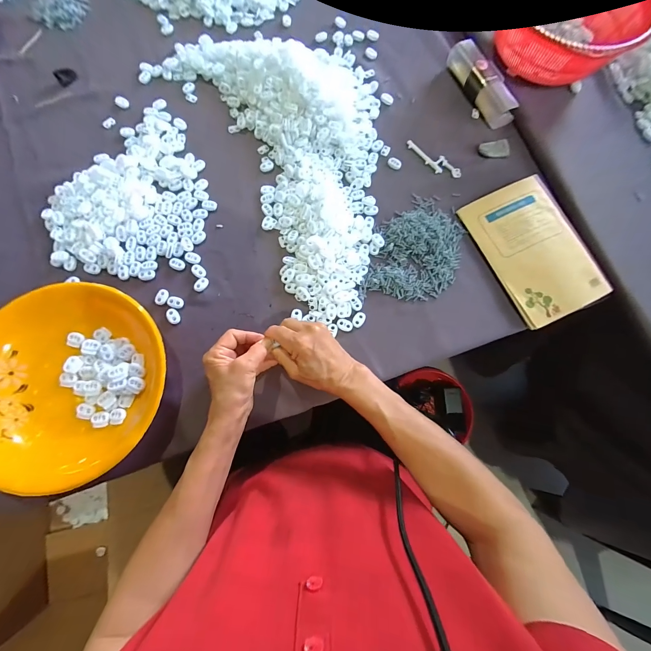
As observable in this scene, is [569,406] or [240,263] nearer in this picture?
[240,263]

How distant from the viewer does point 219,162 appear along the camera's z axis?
476 millimetres

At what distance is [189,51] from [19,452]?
2.197 ft

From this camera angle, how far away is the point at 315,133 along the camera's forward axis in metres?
0.472

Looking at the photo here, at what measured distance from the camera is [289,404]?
0.387 meters

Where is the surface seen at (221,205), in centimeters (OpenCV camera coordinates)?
(-16.0, -18.5, 45.5)

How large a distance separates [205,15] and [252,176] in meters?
0.366

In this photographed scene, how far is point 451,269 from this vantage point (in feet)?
1.441

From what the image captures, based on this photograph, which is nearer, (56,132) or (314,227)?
(314,227)

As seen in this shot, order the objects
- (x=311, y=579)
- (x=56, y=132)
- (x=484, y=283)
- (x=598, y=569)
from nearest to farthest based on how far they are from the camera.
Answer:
(x=311, y=579)
(x=484, y=283)
(x=56, y=132)
(x=598, y=569)

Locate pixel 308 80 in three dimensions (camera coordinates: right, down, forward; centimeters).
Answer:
(-2.6, -38.1, 46.1)

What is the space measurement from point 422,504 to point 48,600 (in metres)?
1.087

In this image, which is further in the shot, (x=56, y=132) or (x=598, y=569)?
(x=598, y=569)

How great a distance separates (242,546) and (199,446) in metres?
0.102

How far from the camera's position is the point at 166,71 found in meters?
0.516

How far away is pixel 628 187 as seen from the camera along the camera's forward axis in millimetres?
486

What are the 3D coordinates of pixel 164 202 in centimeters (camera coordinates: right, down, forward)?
(-24.6, -18.8, 45.2)

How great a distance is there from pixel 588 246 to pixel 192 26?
0.788 metres

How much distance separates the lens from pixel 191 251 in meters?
0.435

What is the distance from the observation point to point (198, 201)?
455mm

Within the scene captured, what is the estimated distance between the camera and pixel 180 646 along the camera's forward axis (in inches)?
7.44

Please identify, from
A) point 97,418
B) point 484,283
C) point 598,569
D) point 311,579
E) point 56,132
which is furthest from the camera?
point 598,569

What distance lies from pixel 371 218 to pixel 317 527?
15.89 inches
